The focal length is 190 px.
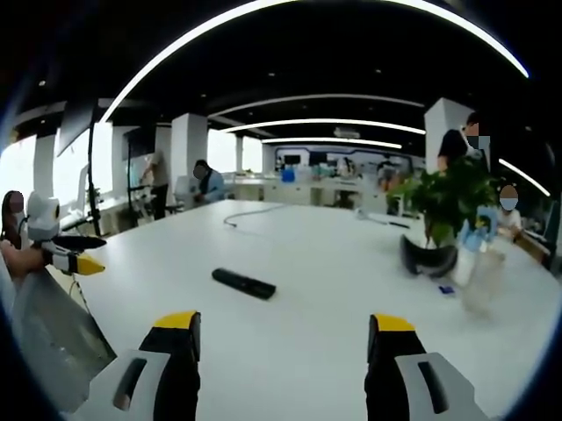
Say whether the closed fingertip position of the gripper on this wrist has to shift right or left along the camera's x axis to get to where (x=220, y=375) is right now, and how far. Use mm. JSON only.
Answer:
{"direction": "left", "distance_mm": 89}

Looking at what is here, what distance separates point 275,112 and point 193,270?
15.598 feet

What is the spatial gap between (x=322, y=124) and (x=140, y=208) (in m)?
5.29

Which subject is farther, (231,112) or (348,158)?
(348,158)

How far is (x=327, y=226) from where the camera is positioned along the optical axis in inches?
30.27

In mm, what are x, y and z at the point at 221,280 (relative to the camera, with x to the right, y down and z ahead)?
(-130, 116, 373)

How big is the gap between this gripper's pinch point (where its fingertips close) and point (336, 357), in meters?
0.16

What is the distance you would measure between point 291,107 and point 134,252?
4401 mm

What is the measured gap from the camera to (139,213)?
71.75 inches

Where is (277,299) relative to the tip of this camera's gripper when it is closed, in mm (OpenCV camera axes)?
(-20, 83, 204)

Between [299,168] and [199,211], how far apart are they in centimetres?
279.1

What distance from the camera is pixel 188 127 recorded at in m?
3.24

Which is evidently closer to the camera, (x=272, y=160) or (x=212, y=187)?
(x=212, y=187)

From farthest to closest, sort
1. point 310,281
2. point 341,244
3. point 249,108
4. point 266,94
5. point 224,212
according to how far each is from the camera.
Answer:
1. point 249,108
2. point 266,94
3. point 224,212
4. point 341,244
5. point 310,281

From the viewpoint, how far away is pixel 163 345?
6.1 centimetres

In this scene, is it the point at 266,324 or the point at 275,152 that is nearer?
the point at 266,324

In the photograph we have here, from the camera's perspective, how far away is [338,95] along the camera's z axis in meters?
2.80

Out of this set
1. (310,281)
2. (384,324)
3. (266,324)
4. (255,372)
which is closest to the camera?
(384,324)

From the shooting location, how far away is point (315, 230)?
2.356 ft

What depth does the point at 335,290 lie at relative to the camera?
0.35 m

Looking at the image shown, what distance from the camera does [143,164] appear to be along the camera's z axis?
1674 mm

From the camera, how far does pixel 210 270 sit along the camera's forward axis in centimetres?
41.8

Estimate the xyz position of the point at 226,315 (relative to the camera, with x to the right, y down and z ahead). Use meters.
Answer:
(-0.095, 0.152, 0.282)

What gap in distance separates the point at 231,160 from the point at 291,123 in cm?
212.2

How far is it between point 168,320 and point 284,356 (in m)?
0.19

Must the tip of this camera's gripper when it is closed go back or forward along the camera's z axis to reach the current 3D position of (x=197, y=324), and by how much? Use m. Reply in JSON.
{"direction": "back", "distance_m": 0.036}

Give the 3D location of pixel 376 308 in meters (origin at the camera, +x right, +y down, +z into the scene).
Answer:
(0.175, 0.153, 0.291)
